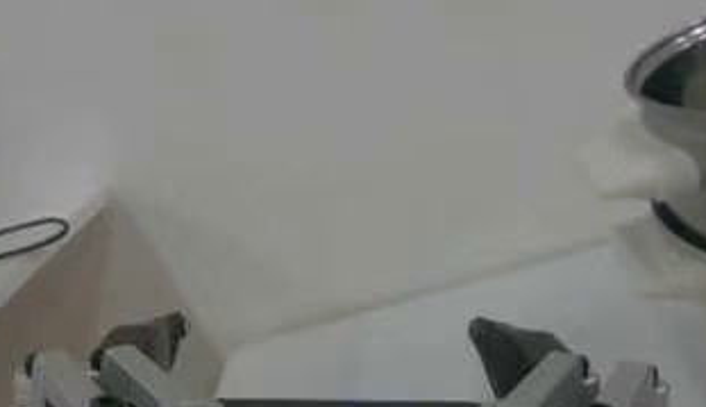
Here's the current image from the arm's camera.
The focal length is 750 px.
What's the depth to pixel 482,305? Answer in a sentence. Relative to the camera, pixel 482,305 sits at a depth of 69.0 cm.
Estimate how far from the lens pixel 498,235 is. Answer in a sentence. Relative to the camera, pixel 498,235 sits at a depth of 73.0 cm.
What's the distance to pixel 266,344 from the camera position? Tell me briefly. In camera coordinates, pixel 266,344 has a depth of 75.2 cm.
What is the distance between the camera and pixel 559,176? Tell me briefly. Pixel 559,176 has a depth from the camera of 71.0 cm.
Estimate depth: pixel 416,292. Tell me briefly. The scene depth at pixel 416,292 is 74.9 cm.
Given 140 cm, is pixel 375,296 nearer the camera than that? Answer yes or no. yes
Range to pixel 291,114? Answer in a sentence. From where the picture was taken, pixel 291,114 is about 70.3 cm away.
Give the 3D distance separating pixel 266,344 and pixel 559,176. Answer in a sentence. The segment joining pixel 266,344 and pixel 559,176 has a length of 32.6 cm.
